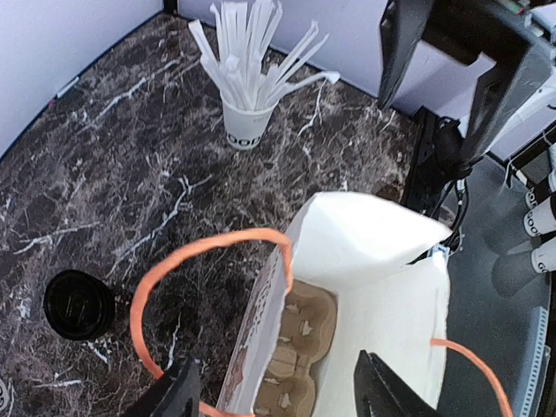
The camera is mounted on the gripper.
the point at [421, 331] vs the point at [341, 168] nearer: The point at [421, 331]
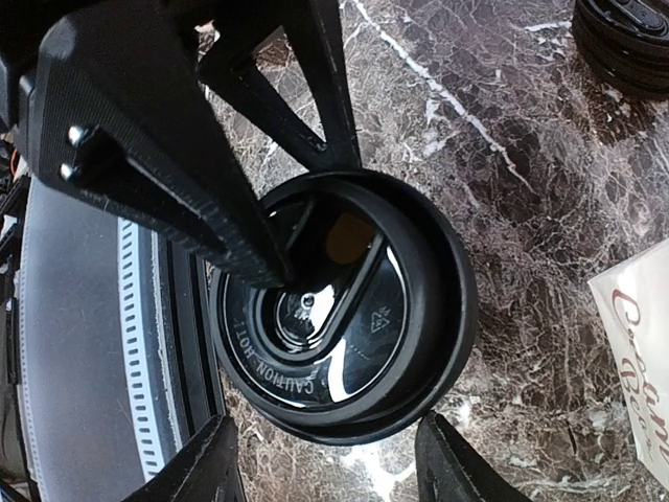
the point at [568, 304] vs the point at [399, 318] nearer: The point at [399, 318]
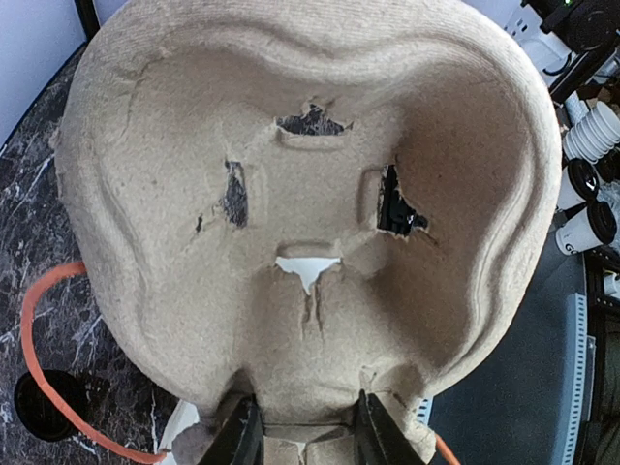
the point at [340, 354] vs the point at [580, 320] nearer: The point at [340, 354]
